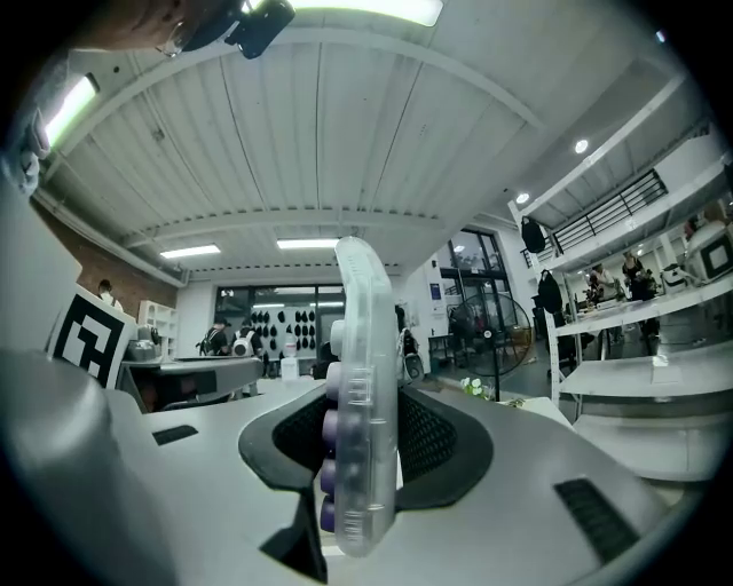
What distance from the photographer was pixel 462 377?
2657 millimetres

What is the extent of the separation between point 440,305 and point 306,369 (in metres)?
3.57

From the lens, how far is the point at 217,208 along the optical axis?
5.620 ft

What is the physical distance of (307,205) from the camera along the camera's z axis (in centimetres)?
203.3

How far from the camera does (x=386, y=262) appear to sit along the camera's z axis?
3.98 m

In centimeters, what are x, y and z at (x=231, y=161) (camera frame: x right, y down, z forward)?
(-138.4, -135.7, 120.7)

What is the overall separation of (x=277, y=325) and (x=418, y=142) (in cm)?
408.1

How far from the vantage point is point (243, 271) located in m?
3.47

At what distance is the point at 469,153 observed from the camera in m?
1.39

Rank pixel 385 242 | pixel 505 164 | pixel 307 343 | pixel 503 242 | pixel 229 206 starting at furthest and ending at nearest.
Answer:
1. pixel 503 242
2. pixel 307 343
3. pixel 385 242
4. pixel 229 206
5. pixel 505 164

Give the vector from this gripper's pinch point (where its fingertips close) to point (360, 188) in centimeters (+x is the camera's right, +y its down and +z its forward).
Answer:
(-9.3, -134.6, 177.2)

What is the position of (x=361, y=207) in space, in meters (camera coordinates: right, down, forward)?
(-0.097, -1.198, 2.199)

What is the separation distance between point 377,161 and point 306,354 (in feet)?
12.15

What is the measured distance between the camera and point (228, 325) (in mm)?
2591

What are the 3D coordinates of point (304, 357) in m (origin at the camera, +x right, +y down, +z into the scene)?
(-1.424, 1.378, 3.568)

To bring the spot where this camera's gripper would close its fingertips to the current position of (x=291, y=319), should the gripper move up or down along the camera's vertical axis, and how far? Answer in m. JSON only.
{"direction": "down", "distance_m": 0.507}

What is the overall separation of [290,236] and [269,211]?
2.238 ft

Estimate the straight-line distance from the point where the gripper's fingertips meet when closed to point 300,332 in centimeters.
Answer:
398.5

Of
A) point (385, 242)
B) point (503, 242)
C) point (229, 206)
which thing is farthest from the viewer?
point (503, 242)

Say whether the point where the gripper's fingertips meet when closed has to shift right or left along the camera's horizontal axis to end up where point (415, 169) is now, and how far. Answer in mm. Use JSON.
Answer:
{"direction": "right", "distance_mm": 532}

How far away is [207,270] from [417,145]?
15.701 ft

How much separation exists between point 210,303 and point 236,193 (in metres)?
3.01

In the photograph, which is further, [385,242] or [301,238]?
[385,242]

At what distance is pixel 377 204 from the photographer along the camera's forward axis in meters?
2.17

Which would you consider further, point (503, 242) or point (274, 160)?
point (503, 242)

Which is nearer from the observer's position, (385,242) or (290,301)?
(385,242)

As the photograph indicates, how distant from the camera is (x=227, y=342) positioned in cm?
240.2
